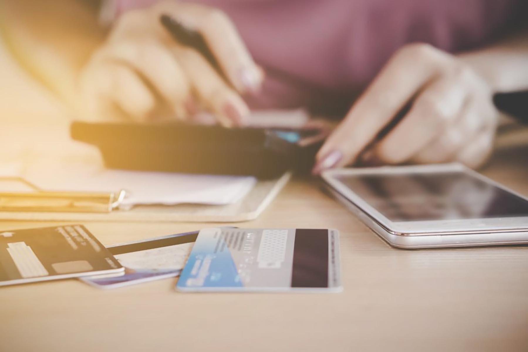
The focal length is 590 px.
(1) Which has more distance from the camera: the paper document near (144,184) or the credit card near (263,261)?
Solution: paper document
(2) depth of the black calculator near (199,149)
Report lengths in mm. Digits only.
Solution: 283
